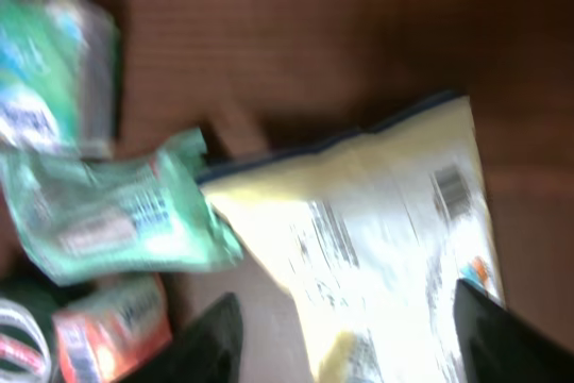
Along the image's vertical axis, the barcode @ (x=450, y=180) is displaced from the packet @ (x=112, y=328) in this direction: up.
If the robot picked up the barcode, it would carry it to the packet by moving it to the left in the frame.
